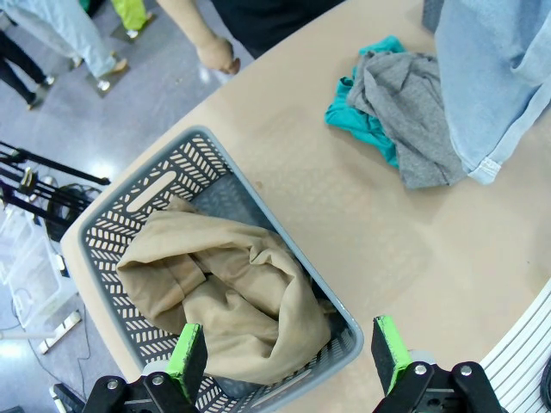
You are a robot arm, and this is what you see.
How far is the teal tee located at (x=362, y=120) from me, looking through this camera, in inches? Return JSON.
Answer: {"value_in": 15.8}
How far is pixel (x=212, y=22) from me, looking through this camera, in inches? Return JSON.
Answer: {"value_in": 67.6}
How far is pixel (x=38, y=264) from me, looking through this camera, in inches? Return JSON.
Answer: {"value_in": 60.4}
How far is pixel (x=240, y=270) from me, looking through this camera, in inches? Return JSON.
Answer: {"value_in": 14.8}
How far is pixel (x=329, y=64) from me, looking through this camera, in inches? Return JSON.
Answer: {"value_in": 18.6}
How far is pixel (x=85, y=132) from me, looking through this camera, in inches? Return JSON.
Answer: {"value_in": 67.2}
